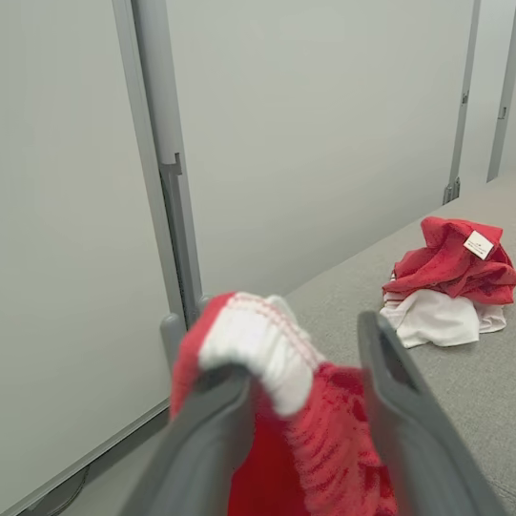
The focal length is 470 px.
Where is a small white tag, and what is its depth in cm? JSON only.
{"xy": [476, 242], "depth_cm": 47.7}
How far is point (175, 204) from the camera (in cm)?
73.7
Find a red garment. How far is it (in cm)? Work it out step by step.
Location: (443, 266)
Endpoints: (451, 296), (458, 219)
Apparent size = sqrt((458 - 451)^2 + (296 - 219)^2) = 77 px
Actual size ≈ 8.2 cm
Depth = focal length * actual size / apparent size = 470 * 8.2 / 77 = 50.1 cm
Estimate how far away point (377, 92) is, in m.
1.079
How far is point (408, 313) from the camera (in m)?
0.528
